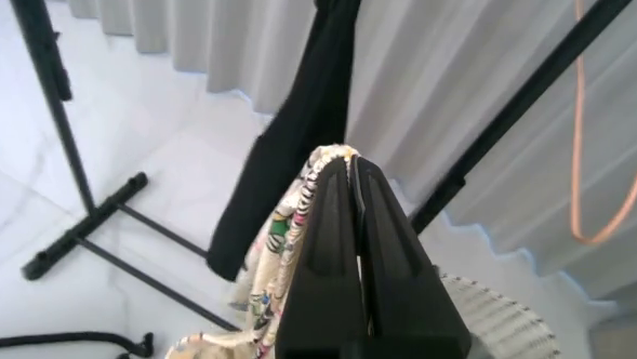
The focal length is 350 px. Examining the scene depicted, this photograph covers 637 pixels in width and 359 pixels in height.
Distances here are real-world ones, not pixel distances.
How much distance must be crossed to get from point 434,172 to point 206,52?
102.9cm

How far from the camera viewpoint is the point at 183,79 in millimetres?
1486

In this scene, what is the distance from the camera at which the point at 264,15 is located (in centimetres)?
124.5

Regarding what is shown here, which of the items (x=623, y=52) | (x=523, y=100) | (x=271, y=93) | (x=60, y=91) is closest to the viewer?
(x=523, y=100)

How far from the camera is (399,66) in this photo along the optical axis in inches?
44.20

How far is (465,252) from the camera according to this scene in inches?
52.75

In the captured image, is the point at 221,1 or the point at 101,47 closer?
the point at 221,1

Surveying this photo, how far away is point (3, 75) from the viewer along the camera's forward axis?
123.4 centimetres

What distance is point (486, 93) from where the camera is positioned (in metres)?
1.056

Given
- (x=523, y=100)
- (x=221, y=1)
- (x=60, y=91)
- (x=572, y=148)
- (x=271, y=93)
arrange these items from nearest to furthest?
1. (x=523, y=100)
2. (x=60, y=91)
3. (x=572, y=148)
4. (x=221, y=1)
5. (x=271, y=93)

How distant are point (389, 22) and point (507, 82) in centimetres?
38.5

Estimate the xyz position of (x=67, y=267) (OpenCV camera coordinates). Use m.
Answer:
(-0.660, 0.232, 0.921)

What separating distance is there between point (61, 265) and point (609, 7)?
1.171 metres

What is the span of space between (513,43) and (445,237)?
2.381 feet

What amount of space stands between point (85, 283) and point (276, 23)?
986 millimetres

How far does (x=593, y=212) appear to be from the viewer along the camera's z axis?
3.711ft

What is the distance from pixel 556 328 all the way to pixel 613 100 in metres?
0.817

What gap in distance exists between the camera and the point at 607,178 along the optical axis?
103.4 cm

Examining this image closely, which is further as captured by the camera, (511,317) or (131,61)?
(131,61)

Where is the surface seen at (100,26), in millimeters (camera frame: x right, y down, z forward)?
(-960, -673, 1534)

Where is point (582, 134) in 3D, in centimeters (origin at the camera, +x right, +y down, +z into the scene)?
(76.2, -13.0, 100.3)

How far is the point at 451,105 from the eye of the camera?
1.135 metres

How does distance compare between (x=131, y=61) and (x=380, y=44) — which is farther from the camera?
(x=131, y=61)
